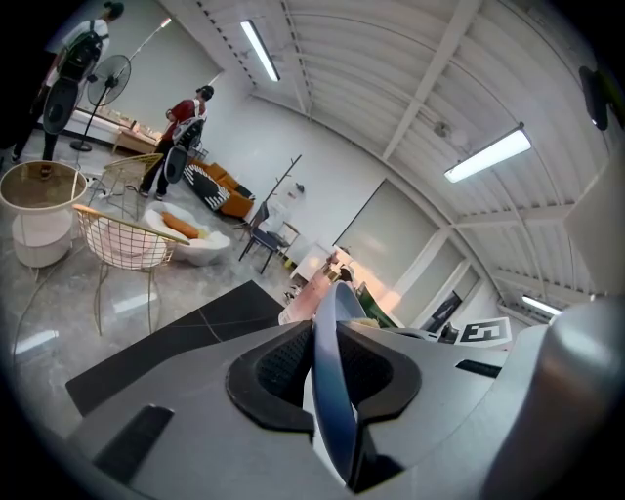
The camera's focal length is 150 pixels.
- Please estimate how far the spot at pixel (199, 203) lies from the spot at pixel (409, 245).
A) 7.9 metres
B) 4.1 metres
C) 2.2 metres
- B) 4.1 metres
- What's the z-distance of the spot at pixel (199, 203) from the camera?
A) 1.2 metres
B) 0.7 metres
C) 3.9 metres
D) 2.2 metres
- D) 2.2 metres
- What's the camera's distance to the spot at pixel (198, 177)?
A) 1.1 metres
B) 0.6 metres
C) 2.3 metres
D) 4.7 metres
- C) 2.3 metres
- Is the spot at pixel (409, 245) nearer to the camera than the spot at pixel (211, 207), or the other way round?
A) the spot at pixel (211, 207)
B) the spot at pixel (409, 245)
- A) the spot at pixel (211, 207)
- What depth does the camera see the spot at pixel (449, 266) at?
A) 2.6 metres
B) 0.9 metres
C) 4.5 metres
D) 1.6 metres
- A) 2.6 metres
